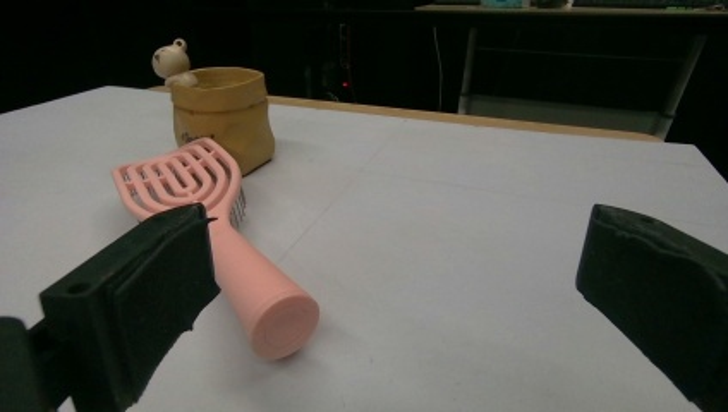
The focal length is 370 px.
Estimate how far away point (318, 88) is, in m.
1.941
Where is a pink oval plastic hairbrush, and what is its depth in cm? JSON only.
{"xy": [188, 175], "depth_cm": 24.4}
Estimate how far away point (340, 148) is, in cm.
36.8
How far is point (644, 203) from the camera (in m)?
0.268
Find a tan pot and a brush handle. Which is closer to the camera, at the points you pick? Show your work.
Tan pot: pixel (220, 107), depth ≈ 28.4 cm
Brush handle: pixel (277, 309), depth ≈ 14.4 cm
Compare the depths: 14.4 < 28.4
Answer: brush handle
